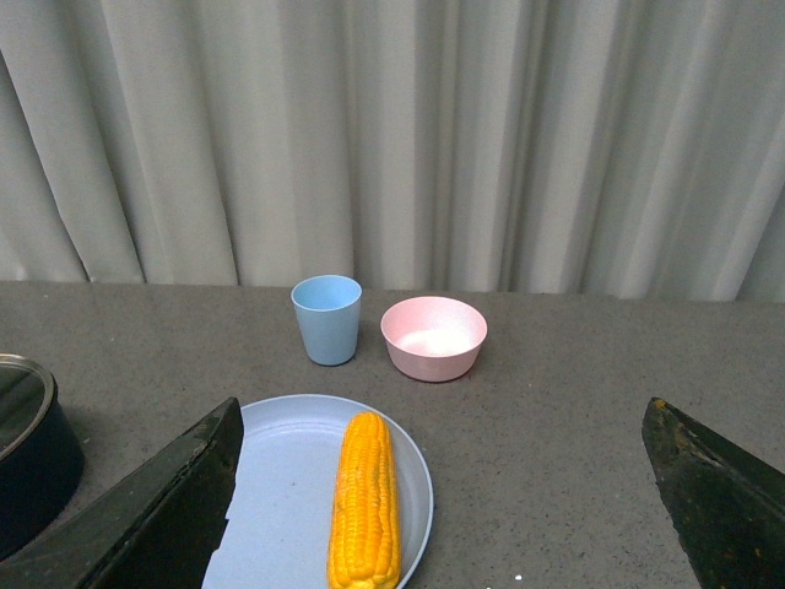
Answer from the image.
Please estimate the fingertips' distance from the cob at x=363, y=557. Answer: Approx. 9.8 inches
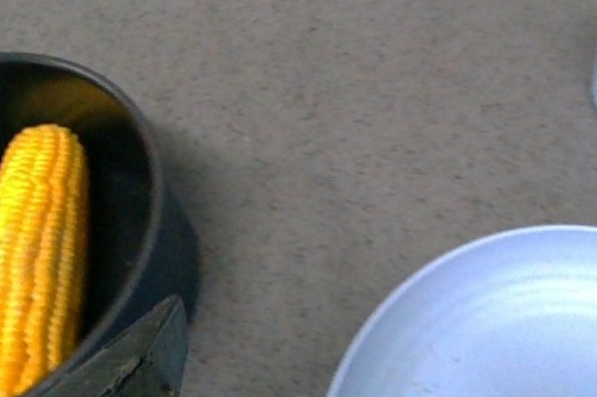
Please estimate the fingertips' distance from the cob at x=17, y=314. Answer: Approx. 9.5 inches
